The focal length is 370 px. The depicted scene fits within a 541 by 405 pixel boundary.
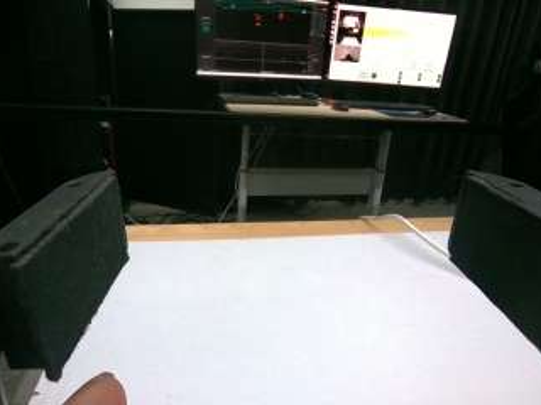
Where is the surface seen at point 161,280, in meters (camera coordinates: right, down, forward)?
(-0.132, 0.095, 0.440)

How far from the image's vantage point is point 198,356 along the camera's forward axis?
33.0cm

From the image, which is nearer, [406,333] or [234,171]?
[406,333]

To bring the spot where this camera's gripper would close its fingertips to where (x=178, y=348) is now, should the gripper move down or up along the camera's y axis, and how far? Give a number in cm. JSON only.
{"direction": "down", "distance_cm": 13.4}

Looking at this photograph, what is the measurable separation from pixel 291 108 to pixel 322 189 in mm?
674

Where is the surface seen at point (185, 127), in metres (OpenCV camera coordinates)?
(-0.496, -0.436, 2.114)

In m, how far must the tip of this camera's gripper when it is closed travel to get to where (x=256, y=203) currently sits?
2.489

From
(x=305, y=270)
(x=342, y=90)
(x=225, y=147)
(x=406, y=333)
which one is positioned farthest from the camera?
(x=225, y=147)

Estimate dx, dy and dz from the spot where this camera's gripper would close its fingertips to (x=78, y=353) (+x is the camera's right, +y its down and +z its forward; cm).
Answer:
(-17.8, 13.3, 20.9)

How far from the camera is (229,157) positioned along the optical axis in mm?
2332

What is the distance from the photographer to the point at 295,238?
57.5 cm

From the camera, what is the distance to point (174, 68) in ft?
6.603

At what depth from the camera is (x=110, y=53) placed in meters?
1.999

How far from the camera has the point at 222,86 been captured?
6.618 feet

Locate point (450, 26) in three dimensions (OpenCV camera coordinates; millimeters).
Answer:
(913, -897, 1876)

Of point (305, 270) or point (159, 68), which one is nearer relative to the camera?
point (305, 270)

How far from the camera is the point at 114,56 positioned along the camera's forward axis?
6.646 feet

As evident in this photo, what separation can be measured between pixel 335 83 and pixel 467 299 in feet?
5.477

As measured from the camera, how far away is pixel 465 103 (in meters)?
2.715

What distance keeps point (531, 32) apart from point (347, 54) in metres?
1.640

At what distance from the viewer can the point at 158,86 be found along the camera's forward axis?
206.0 centimetres

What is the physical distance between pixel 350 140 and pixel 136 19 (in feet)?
4.967

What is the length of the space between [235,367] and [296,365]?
0.055m

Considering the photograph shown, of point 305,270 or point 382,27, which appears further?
point 382,27

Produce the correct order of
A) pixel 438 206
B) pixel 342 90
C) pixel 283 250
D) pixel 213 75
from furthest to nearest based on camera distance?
pixel 438 206 > pixel 342 90 > pixel 213 75 > pixel 283 250

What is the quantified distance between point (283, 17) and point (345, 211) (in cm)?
139.1

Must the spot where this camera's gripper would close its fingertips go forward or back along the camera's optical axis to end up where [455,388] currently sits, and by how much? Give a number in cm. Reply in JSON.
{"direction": "forward", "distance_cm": 20.6}
